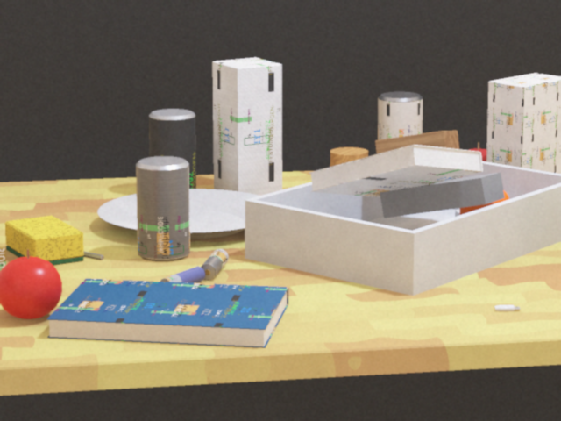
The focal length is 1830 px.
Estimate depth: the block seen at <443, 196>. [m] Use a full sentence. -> Relative to the camera, the block seen at <443, 196> sits at a depth of 2.31 meters.
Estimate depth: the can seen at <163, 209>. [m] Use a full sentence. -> Relative to the camera, the can seen at <163, 209> sits at a depth of 2.26 meters.
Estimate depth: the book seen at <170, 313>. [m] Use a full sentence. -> Relative to the camera, the book seen at <170, 313> sits at a depth of 1.99 meters.
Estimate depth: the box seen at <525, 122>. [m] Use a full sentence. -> Relative to the camera, the box seen at <525, 122> sits at a depth of 2.47 meters.
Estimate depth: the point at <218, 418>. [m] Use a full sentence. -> Relative to the camera, the point at <218, 418> sits at a depth of 2.97 meters.
